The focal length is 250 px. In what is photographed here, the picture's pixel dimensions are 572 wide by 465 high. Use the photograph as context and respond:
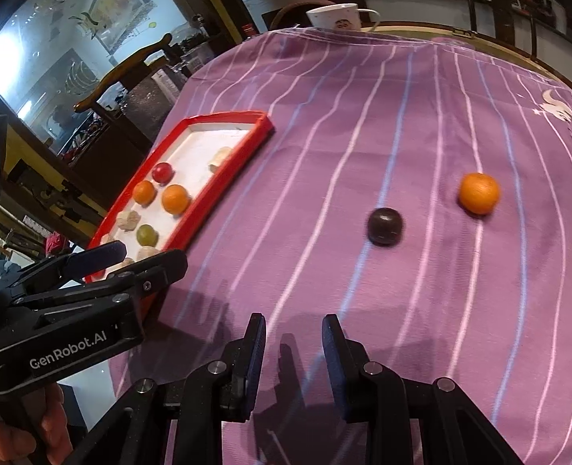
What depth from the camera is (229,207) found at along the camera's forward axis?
241mm

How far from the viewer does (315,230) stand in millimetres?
192

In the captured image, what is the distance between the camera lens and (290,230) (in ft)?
0.659

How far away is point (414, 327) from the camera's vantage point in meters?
0.127

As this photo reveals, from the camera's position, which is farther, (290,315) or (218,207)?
(218,207)

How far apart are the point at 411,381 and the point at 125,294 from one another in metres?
0.109

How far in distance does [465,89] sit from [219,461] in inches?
15.87

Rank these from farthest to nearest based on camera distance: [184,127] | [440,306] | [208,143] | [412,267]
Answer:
[184,127] > [208,143] > [412,267] > [440,306]

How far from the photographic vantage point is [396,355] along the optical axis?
0.404 ft

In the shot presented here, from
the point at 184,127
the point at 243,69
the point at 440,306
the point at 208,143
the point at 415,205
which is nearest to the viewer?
the point at 440,306

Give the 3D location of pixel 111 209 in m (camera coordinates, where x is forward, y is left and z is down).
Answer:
(0.316, 0.275, -0.043)

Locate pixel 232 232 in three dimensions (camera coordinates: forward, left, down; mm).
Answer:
(222, 49, 0)

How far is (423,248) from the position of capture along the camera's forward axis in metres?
0.151

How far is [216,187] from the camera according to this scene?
0.236 meters

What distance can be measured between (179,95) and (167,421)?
535mm

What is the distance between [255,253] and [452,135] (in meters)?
0.222

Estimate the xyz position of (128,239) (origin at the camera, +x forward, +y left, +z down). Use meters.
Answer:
(0.295, 0.222, 0.004)

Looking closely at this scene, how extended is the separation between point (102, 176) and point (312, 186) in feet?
4.038

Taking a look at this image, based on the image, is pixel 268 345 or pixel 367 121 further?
pixel 367 121

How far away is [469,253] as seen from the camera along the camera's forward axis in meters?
0.135

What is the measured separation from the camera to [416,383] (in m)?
0.065

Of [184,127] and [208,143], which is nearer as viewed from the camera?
[208,143]

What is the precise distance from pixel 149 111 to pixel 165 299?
28.13 inches
